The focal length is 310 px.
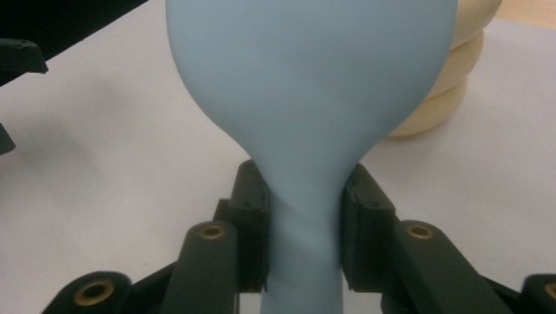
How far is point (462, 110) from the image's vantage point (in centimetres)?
23.7

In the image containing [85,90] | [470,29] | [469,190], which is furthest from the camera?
[85,90]

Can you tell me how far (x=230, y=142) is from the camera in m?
0.26

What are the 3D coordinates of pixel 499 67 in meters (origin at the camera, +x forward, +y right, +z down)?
(0.259, 0.182, -0.074)

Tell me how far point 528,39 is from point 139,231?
0.36m

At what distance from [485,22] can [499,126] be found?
0.293 feet

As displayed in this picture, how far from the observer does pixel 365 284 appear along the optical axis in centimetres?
7.7

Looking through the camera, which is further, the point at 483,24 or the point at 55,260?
the point at 55,260

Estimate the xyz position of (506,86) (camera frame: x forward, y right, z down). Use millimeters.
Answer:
(245, 178, -55)

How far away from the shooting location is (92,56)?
0.39 metres

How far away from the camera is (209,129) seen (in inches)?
10.72

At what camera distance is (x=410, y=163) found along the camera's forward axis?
0.22 metres

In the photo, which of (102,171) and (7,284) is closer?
(7,284)

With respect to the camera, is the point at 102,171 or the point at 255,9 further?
the point at 102,171

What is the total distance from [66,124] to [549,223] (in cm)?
39.7

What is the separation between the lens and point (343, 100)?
75 mm

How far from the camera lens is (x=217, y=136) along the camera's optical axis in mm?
265

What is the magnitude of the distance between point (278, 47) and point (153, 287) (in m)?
0.06

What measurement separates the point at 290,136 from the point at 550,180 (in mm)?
200

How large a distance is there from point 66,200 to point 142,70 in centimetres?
16.7

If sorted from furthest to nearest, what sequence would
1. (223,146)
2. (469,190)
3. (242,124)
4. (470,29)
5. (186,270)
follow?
1. (223,146)
2. (469,190)
3. (470,29)
4. (242,124)
5. (186,270)

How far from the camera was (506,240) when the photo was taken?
176 mm

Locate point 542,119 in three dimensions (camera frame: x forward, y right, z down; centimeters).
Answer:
(22.1, 18.5, -2.7)
